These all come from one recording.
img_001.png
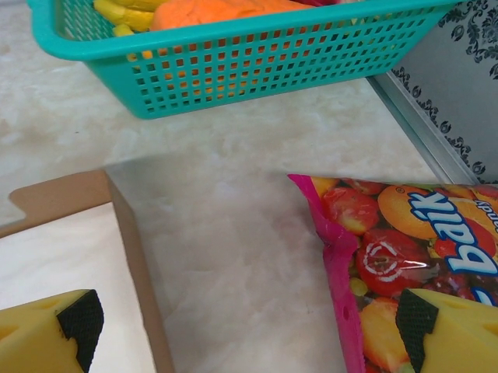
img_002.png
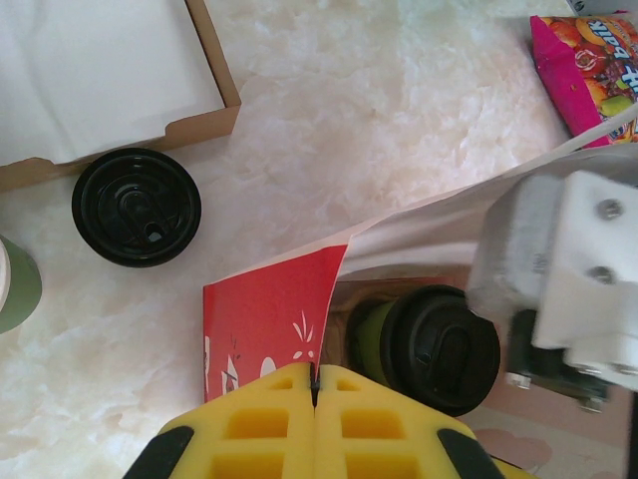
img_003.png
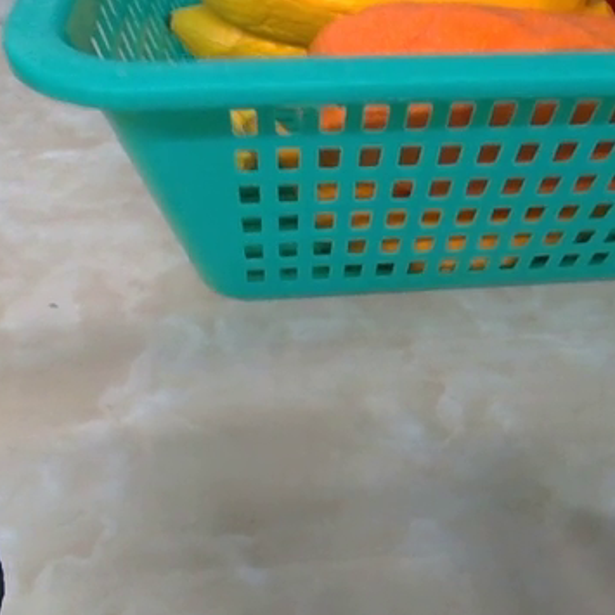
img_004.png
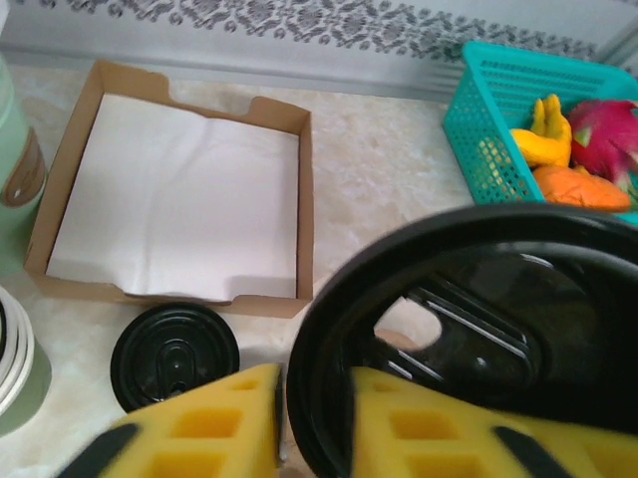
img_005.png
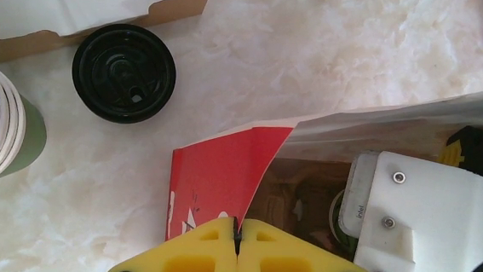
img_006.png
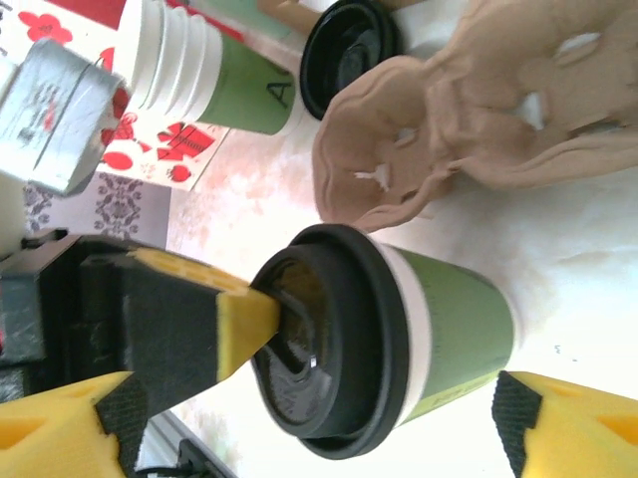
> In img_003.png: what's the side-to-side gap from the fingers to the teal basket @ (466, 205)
4.1 cm to the right
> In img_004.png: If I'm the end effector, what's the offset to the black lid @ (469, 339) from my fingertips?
3.5 cm to the right, 1.4 cm up, 0.1 cm forward
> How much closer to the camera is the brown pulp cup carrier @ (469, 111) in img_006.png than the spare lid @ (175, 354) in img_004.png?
9.5 cm
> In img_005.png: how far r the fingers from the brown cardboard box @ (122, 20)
around 28.1 cm
